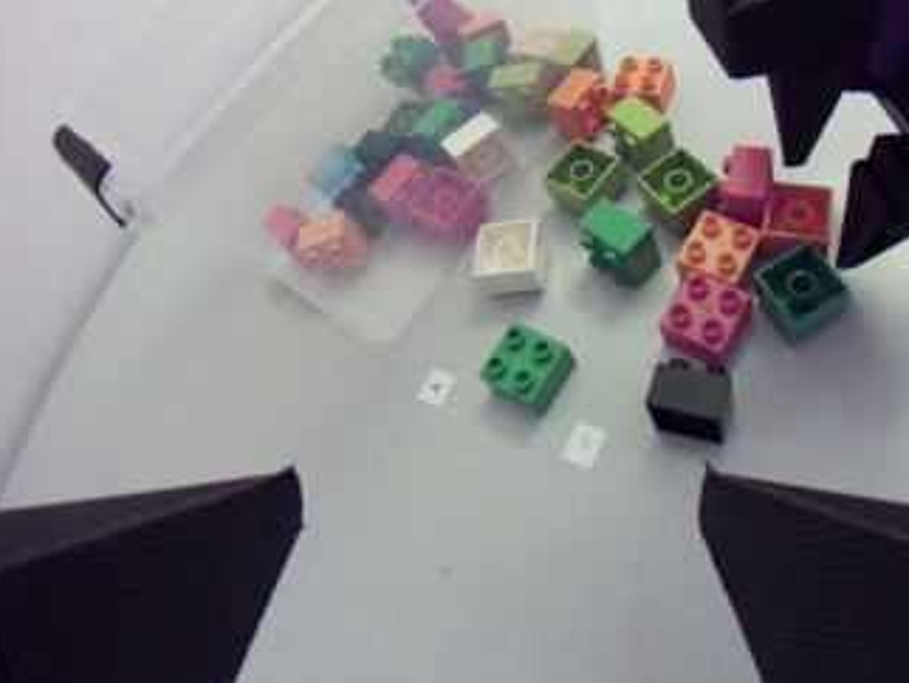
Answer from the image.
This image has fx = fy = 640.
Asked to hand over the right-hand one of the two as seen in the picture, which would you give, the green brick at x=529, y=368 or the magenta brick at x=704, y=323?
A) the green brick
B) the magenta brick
B) the magenta brick

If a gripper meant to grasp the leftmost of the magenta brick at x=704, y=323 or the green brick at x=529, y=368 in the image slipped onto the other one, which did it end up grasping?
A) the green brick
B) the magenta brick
B) the magenta brick

